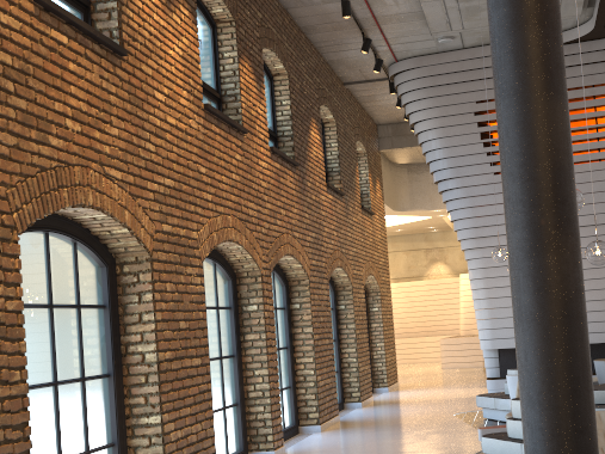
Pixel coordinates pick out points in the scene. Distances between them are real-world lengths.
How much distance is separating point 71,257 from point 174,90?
7.80 ft

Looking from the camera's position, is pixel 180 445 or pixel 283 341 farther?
pixel 283 341

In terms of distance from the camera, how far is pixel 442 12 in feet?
51.3

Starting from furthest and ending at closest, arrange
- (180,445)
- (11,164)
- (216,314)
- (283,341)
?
(283,341) > (216,314) > (180,445) > (11,164)

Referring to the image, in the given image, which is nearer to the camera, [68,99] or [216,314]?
[68,99]

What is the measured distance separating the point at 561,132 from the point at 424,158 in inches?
994

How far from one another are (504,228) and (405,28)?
396cm

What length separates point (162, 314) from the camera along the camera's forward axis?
9023 mm

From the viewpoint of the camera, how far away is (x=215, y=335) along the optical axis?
1177 cm

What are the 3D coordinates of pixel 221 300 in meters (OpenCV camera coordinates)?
(-0.93, 0.85, 12.14)

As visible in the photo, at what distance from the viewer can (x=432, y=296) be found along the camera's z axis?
3679cm

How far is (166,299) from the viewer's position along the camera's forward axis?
914 centimetres

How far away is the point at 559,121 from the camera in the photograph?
536 centimetres

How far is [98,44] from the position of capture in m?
8.23

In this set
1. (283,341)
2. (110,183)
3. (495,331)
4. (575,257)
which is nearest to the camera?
(575,257)

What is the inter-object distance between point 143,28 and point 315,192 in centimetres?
742

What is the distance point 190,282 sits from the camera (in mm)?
9899

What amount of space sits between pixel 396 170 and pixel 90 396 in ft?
76.6

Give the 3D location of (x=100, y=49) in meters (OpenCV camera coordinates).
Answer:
(-1.55, -1.36, 8.22)

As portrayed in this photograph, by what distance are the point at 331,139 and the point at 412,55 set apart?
6.78 feet

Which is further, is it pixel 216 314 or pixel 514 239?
pixel 216 314

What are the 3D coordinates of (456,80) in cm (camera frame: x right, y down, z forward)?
(269, -254, 1840)

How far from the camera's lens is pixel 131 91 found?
347 inches
